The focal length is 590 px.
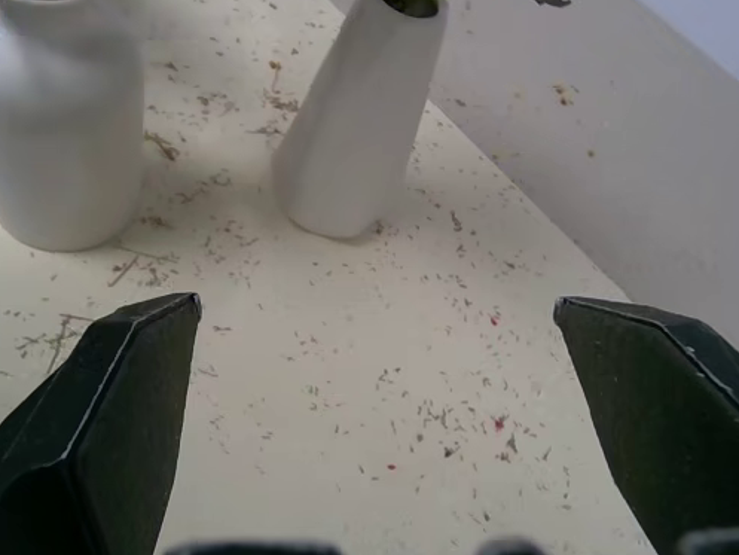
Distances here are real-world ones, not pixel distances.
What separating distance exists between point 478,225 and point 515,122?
0.444 feet

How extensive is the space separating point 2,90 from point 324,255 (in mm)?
198

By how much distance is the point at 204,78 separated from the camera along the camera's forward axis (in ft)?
1.330

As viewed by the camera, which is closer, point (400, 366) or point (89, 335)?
point (89, 335)

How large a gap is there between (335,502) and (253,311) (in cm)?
10.9

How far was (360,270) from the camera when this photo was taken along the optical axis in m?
0.369

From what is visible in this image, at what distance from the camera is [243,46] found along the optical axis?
17.19 inches

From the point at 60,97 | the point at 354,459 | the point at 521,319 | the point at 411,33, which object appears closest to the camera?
the point at 60,97

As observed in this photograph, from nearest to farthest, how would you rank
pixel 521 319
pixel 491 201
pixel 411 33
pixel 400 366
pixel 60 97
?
1. pixel 60 97
2. pixel 411 33
3. pixel 400 366
4. pixel 521 319
5. pixel 491 201

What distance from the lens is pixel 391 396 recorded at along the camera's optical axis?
0.330 meters

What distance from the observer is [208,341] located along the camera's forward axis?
30.7 cm

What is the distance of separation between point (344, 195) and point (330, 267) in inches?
1.90

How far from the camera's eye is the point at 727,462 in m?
0.068

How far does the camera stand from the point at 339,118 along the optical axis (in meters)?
0.300

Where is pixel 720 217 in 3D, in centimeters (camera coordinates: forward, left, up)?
(53.9, -31.4, 5.4)

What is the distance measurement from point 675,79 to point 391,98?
510mm

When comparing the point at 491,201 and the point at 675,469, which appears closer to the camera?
the point at 675,469

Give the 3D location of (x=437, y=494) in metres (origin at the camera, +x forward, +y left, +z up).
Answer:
(0.309, -0.035, -0.112)

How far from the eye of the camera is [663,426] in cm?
7.8

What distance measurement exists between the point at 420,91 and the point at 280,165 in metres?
0.104

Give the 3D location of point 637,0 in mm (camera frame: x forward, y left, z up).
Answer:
(671, -306, 317)

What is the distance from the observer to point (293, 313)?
1.100 ft

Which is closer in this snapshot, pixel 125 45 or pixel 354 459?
pixel 125 45
